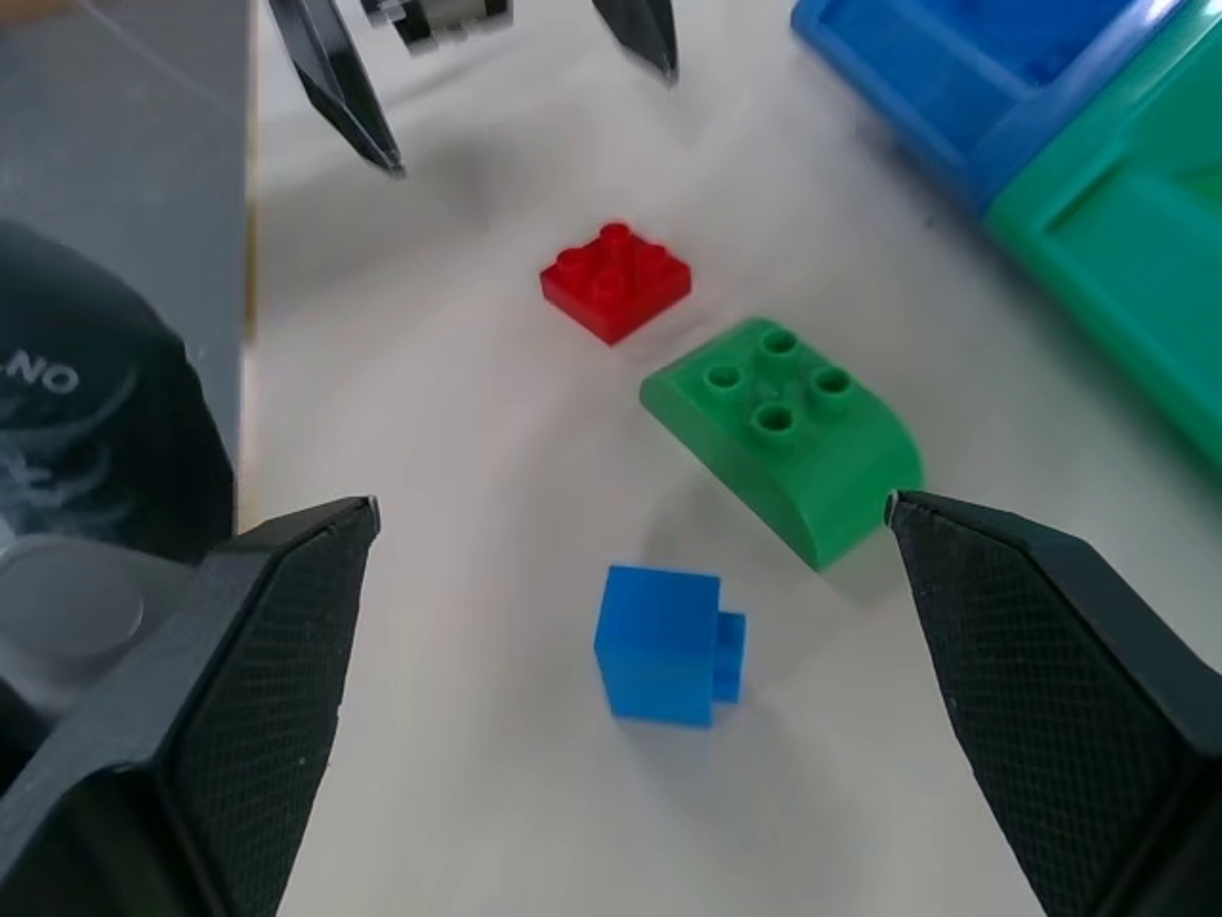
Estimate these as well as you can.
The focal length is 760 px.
1. Once the picture is rotated 180 degrees, which would have the larger top-origin y pixel value, the red block at pixel (613, 281) or the small blue block at pixel (669, 648)?
The red block.
2. If the photo is cropped starting at the upper edge, would the small blue block at pixel (669, 648) be removed before the green block at pixel (778, 421)?
No.
3. Which would a tape measure from the camera show a bigger reading for, the small blue block at pixel (669, 648) or the red block at pixel (613, 281)?
The red block.
4. Judging sizes from this photo as if everything were the same distance away, would you overestimate or underestimate the size of the red block at pixel (613, 281) relative to the small blue block at pixel (669, 648)?
Underestimate.
